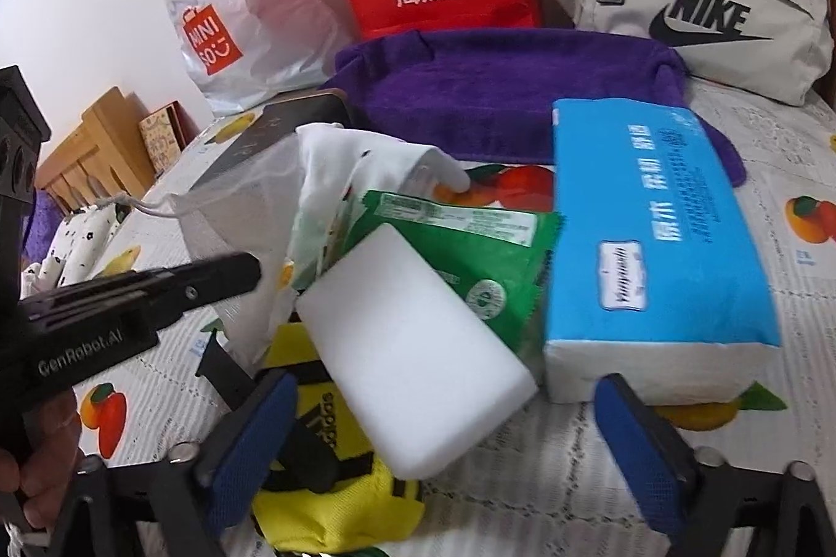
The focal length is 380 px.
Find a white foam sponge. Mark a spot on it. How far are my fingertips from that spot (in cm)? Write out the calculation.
Where the fingertips would meet: pixel (448, 374), depth ~ 12.9 cm
White foam sponge: pixel (428, 379), depth ~ 10.6 cm
Ahead = object depth - fingertip depth = 10.6 - 12.9 = -2.3 cm
Right of the fingertips ~ -0.6 cm
Down from the fingertips ~ -0.5 cm
Total distance = sqrt(ahead**2 + right**2 + down**2) = sqrt((-2.3)**2 + (-0.6)**2 + (-0.5)**2) = 2.4 cm
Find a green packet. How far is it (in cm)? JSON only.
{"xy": [490, 252], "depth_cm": 15.2}
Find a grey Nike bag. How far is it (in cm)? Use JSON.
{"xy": [712, 13], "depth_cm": 24.5}
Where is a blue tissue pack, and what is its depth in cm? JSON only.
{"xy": [660, 296], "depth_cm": 10.7}
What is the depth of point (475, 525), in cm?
12.2
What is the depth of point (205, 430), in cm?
16.7
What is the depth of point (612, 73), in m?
0.313
